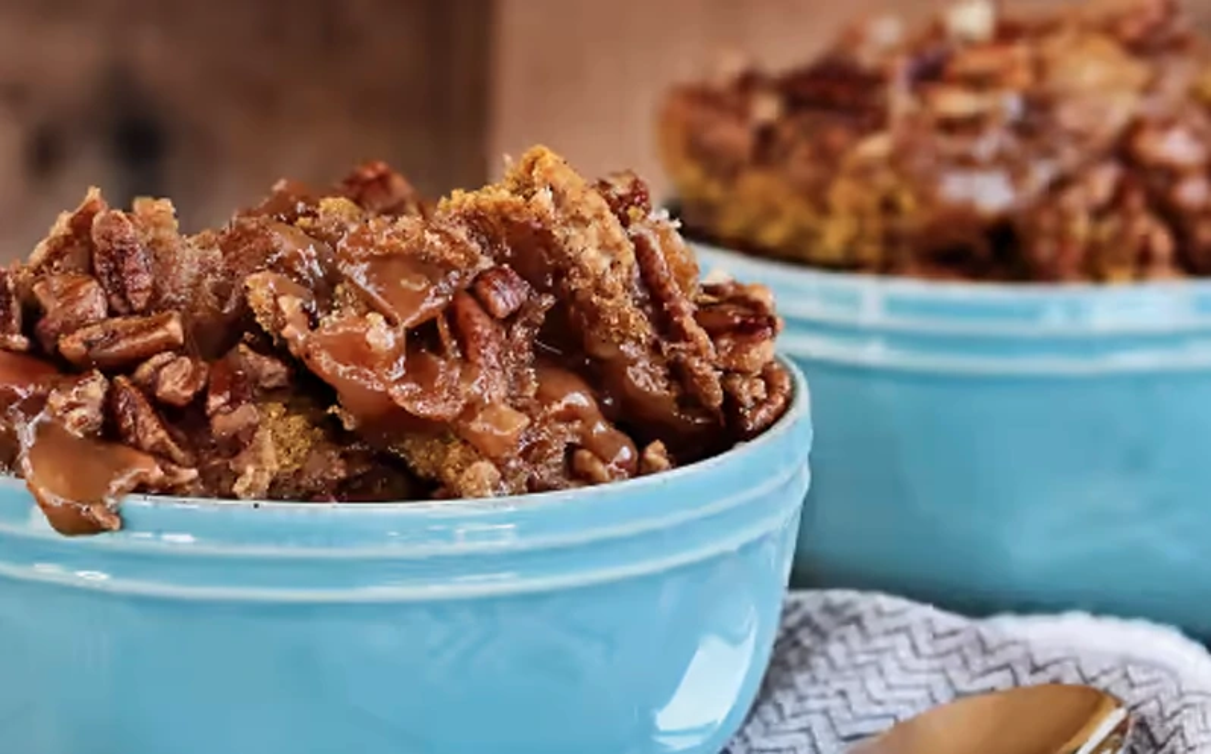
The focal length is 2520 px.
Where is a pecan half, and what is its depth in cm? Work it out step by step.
Location: (123, 340)
Edges: (59, 352), (184, 329)
Apparent size = √((184 - 59)² + (352 - 329)²) = 127 px
Real size ≈ 1.9 cm
Depth = focal length · real size / apparent size = 2520 · 1.9 / 127 = 37.7 cm
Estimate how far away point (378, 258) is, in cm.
38.5
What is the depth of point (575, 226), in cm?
39.8
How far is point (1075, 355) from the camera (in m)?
0.511
